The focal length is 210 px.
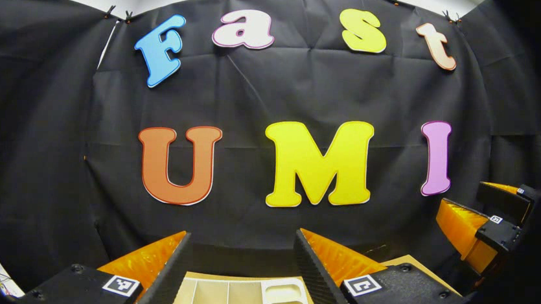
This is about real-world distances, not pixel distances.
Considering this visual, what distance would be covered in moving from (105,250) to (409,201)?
3.715ft

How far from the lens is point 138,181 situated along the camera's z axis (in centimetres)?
55.4

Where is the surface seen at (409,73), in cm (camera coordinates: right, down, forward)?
(49.3, -29.9, 54.6)

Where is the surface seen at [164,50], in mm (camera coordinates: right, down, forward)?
(-349, -397, 556)

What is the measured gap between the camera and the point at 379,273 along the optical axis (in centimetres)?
7.0

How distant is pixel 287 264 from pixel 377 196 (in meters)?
0.385

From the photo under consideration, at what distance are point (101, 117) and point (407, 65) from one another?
1081 mm

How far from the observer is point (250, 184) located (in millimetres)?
562

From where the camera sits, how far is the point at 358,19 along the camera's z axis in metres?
0.526

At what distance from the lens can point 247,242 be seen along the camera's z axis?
1.873 ft

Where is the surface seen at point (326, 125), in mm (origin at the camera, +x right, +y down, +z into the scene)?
(156, -82, 552)

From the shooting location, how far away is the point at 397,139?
565 millimetres

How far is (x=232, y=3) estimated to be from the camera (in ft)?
1.834

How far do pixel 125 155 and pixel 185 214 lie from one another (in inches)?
11.58

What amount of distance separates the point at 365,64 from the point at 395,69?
0.406 feet

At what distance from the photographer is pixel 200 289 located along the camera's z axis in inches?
13.96

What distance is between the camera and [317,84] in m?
0.546

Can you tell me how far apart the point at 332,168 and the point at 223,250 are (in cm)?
43.9
